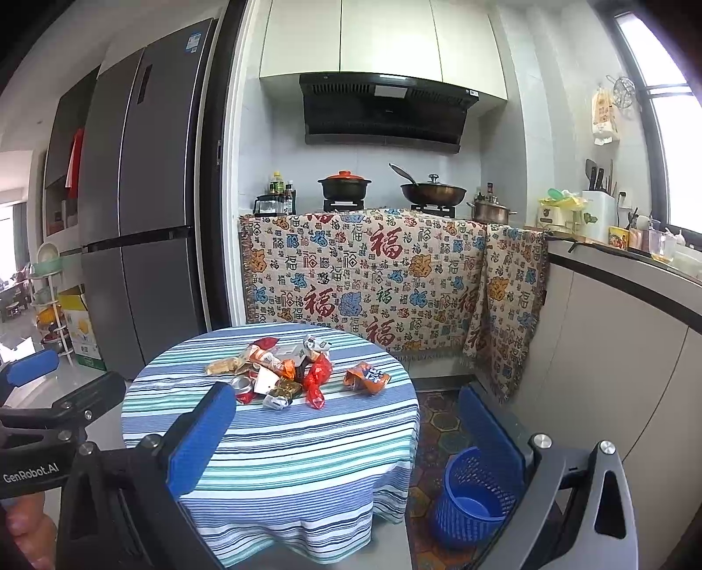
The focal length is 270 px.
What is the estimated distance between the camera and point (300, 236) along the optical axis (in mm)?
943

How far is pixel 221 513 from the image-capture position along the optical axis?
254mm

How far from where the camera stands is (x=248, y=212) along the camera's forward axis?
101.2 cm

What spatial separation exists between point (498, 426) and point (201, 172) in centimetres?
105.3

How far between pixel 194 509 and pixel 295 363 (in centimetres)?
37.5

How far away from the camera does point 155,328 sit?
3.273ft

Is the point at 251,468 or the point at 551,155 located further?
the point at 551,155

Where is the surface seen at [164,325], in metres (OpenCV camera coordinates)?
(-0.810, 0.099, 0.994)

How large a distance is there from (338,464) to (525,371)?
0.796 meters

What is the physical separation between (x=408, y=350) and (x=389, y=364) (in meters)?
0.475

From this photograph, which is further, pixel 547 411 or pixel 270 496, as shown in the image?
pixel 547 411

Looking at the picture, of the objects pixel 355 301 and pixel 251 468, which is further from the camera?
pixel 355 301

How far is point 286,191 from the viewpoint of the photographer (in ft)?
4.273

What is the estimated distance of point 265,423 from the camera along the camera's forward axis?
0.455m

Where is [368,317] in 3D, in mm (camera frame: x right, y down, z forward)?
(86, 56, 1078)

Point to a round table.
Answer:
[285,456]

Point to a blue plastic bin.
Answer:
[470, 498]

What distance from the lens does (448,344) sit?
3.646ft

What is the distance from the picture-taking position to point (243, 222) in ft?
3.019

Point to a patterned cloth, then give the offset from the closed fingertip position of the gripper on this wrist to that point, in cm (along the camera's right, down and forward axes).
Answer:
[372,276], offset (9.5, -13.8, 89.0)

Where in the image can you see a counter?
(635, 341)
